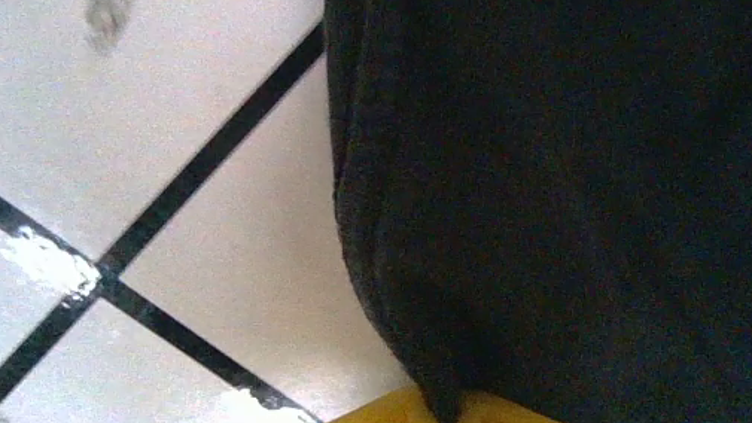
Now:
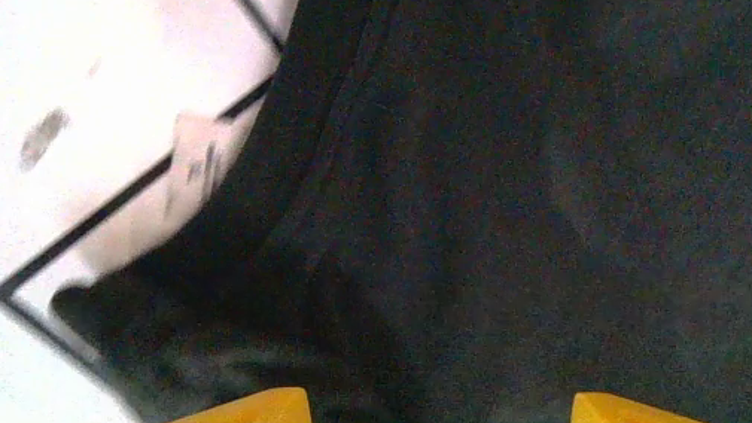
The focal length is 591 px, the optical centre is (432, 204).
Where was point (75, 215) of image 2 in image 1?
[196, 132]
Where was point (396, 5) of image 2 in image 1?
out of view
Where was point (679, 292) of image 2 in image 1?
out of view
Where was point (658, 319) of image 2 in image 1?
out of view
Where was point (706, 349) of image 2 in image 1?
out of view
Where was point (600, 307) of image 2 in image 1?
out of view
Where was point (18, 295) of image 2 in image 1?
[130, 279]
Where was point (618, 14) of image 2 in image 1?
out of view
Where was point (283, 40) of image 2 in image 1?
out of view
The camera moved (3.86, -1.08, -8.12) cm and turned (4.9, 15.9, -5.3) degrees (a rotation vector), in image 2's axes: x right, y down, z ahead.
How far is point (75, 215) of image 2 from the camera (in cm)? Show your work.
Match in image 1: (196, 132)
Lens distortion: small
With the camera's turn undone = (196, 132) rotated by (-4.9, -15.9, 5.3) degrees = (-13, 142)
Shift in x = -13 - 75 = -88 px
Pixels from centre = -13 - 432 = -445 px
Depth = (focal length · move right - pixels from centre · move ahead) / shift = (591 · 3.86 - (-445) · (-8.12)) / (-88) = (2281.26 - 3613.4) / (-88) = -1332.14 / (-88) = 15.1 cm
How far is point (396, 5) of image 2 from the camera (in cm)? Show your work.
Match in image 1: out of view, so can't triangulate
Depth ≈ 18.3 cm
